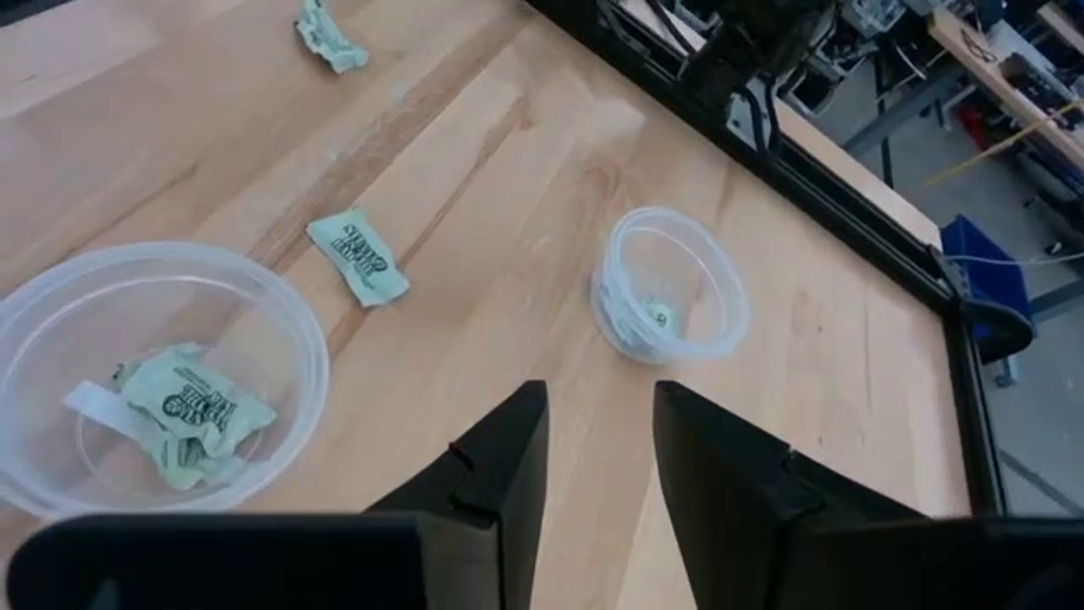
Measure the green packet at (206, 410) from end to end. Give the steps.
True size ≈ 4.9 cm
Opposite edges: (142, 363), (244, 438)
Size in pixels = √((244 − 142)² + (438 − 363)²) = 127 px
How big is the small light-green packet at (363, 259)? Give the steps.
True size ≈ 6.0 cm
Opposite edges: (330, 217), (393, 299)
Size in pixels = √((393 − 330)² + (299 − 217)²) = 103 px
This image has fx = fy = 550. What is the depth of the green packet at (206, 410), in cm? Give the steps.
Depth = focal length × true size ÷ size in pixels = 550 × 4.9 ÷ 127 = 21.2 cm
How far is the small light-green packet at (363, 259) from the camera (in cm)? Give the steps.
Depth = focal length × true size ÷ size in pixels = 550 × 6.0 ÷ 103 = 32.0 cm
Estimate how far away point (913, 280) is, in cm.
58.3
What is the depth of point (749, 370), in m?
0.41
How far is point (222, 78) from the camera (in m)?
0.32
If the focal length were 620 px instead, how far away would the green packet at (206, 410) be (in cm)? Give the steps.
Depth = focal length × true size ÷ size in pixels = 620 × 4.9 ÷ 127 = 23.9 cm
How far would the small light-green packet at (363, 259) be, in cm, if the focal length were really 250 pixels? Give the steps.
Depth = focal length × true size ÷ size in pixels = 250 × 6.0 ÷ 103 = 14.6 cm
